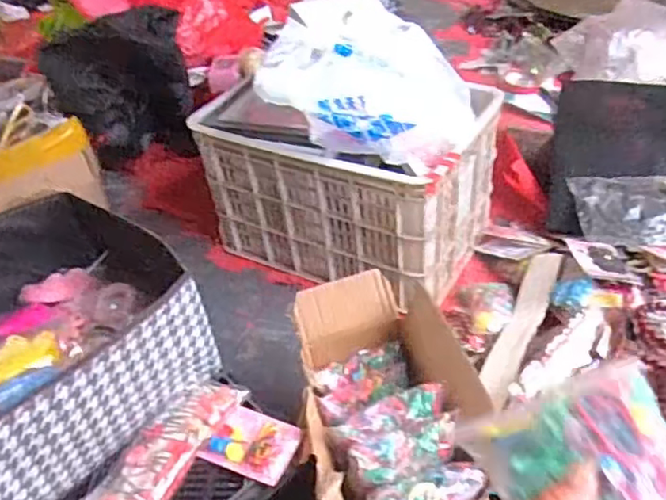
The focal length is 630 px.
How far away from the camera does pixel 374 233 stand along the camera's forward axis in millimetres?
1092

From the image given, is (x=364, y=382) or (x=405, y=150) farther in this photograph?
(x=405, y=150)

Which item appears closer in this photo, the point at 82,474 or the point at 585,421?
the point at 585,421

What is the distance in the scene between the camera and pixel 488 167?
1.224m

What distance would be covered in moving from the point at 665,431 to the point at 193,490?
22.30 inches

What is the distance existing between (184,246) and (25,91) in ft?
1.557

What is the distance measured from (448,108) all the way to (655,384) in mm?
553

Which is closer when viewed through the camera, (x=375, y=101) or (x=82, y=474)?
(x=82, y=474)

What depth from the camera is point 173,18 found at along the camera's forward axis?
1.428 metres

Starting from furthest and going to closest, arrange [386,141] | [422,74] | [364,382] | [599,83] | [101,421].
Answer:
[599,83]
[422,74]
[386,141]
[364,382]
[101,421]

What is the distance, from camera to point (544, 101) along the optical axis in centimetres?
138.0

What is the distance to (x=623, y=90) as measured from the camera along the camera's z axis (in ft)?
4.489

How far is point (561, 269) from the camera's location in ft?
3.536

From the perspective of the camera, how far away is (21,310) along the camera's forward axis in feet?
2.928

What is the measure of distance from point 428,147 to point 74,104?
76.6cm

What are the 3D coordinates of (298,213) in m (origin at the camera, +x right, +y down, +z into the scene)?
(-0.064, -0.067, 1.173)

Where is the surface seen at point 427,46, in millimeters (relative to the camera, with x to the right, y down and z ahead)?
(172, -371, 1143)

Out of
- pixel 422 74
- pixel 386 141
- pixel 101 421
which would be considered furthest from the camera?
pixel 422 74

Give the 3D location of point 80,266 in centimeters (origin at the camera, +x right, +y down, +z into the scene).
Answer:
(-35.7, 2.3, 91.3)

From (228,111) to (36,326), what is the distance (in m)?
0.552

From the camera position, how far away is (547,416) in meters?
0.313

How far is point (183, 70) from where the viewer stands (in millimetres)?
1495

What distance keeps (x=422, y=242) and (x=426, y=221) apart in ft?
0.134
